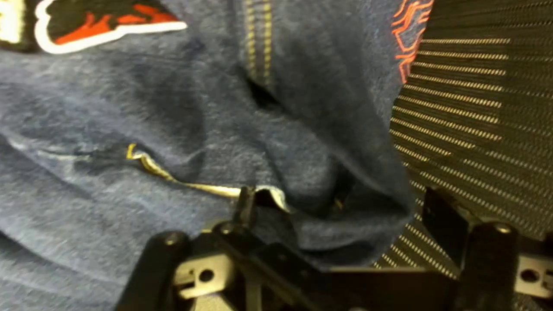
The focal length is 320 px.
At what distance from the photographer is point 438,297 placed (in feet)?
0.28

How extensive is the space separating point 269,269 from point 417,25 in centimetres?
21.9

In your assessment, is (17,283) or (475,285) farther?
(17,283)

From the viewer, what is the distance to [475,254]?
0.308 feet

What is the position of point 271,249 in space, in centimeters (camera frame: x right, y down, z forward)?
(-0.2, 2.9, 9.6)

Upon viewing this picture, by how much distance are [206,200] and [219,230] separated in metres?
0.06

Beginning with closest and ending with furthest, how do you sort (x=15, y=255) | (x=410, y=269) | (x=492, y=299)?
(x=492, y=299), (x=410, y=269), (x=15, y=255)

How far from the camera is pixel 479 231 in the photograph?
0.11 metres

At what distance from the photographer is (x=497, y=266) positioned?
8.8cm

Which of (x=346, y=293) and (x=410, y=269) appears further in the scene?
(x=410, y=269)

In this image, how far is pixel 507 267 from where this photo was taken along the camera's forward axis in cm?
8.8

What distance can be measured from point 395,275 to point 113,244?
157 millimetres

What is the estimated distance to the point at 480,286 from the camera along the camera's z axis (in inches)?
3.14

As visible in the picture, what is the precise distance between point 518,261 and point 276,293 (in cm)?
7.2

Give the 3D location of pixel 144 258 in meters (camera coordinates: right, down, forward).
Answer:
(-0.042, 0.032, 0.099)

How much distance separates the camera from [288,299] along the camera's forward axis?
0.263ft

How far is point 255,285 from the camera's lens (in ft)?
0.31

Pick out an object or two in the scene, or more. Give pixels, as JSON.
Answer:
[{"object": "denim", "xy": [172, 99]}]
